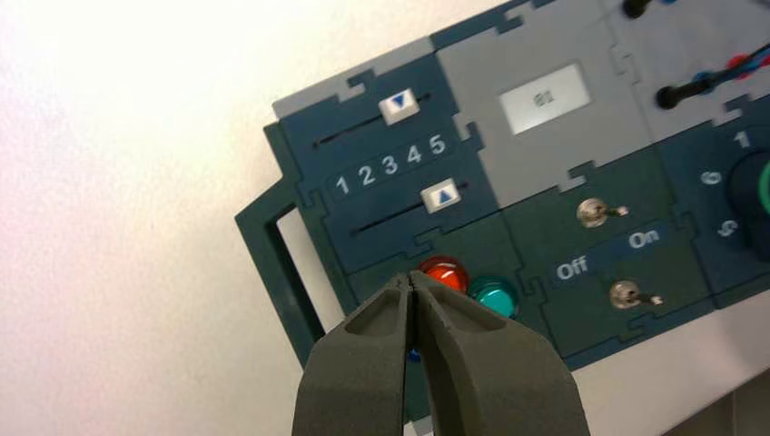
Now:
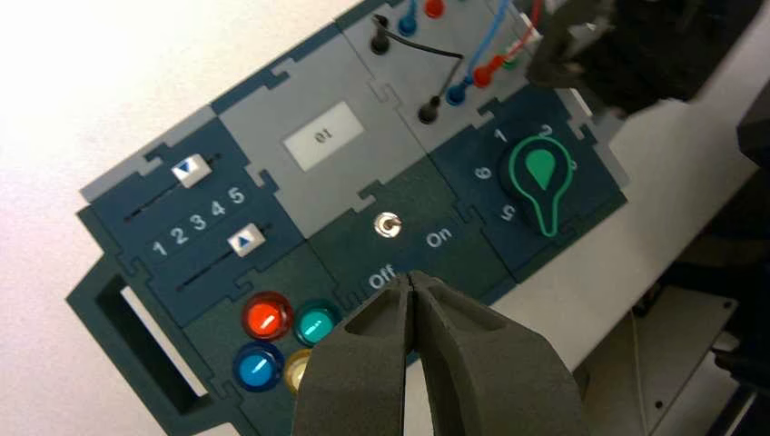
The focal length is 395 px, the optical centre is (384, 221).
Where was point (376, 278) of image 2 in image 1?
[564, 267]
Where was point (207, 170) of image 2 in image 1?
[416, 109]
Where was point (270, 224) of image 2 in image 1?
[466, 184]
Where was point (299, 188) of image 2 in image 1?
[506, 151]
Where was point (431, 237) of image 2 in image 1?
[635, 237]
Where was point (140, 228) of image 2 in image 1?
[326, 158]
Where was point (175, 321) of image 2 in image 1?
[342, 266]
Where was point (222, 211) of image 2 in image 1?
[417, 158]
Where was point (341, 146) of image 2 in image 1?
[561, 115]
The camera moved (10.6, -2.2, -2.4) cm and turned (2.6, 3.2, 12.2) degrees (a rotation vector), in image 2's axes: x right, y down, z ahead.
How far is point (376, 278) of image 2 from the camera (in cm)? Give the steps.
In image 1: (564, 267)
Lens distortion: small
With the camera's turn undone = (564, 267) rotated by (-2.6, -3.2, -12.2) degrees = (546, 248)
Disparity in x = 546 − 376 = 170 px
Pixels from centre = 546 − 384 = 162 px
Depth = (focal length × move right − pixels from centre × move ahead) / disparity = (395 × 10.6 − 162 × (-2.4)) / 170 = (4187 − (-388.8)) / 170 = 4575.8 / 170 = 26.9 cm
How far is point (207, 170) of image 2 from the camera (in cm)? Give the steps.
In image 1: (416, 109)
Lens distortion: small
With the camera's turn undone = (416, 109) rotated by (-2.6, -3.2, -12.2) degrees = (372, 126)
Disparity in x = 372 − 207 = 165 px
Pixels from centre = 372 − 384 = -12 px
Depth = (focal length × move right − pixels from centre × move ahead) / disparity = (395 × 10.6 − (-12) × (-2.4)) / 165 = (4187 − 28.8) / 165 = 4158.2 / 165 = 25.2 cm
